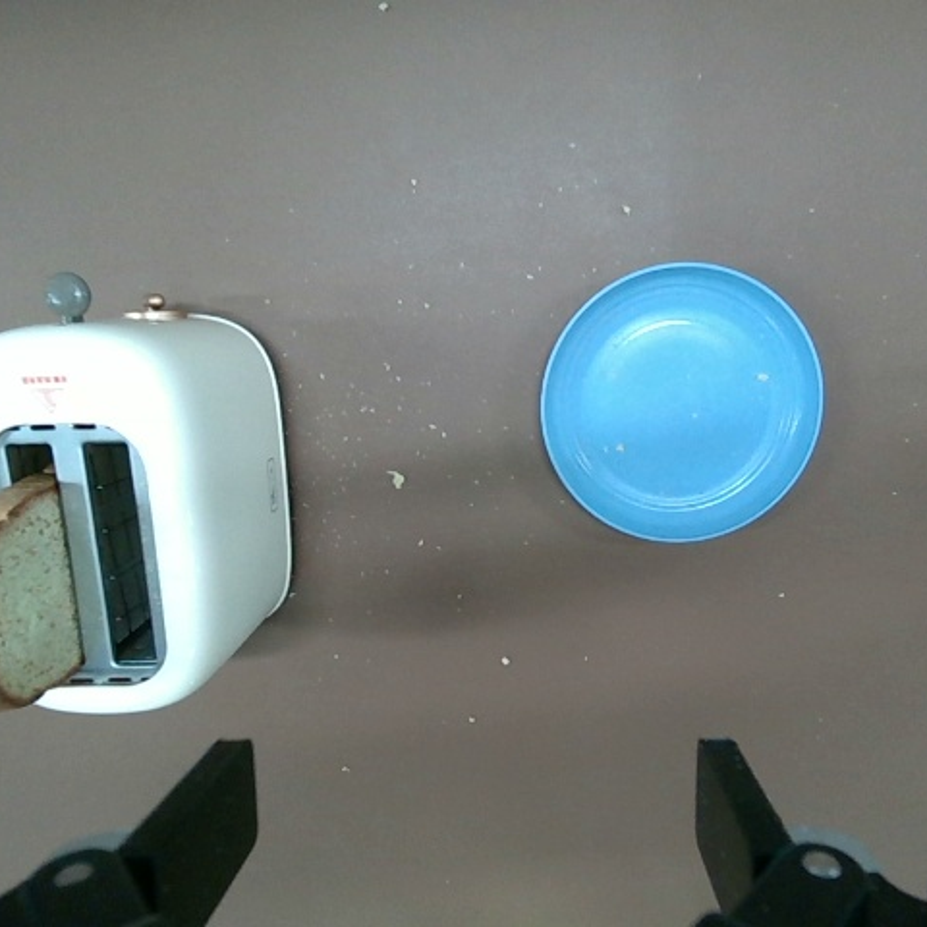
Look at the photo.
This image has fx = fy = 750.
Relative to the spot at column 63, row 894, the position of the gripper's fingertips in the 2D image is higher.
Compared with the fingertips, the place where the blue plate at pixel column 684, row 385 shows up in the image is higher.
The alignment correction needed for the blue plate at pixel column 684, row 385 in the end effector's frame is 5 in to the right and 4 in up.
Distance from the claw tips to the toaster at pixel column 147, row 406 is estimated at 12 in.
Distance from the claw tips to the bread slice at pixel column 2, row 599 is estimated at 12 in.
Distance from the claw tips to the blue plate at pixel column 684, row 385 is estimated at 16 in.
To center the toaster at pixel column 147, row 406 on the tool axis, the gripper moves 7 in to the left and 3 in up.
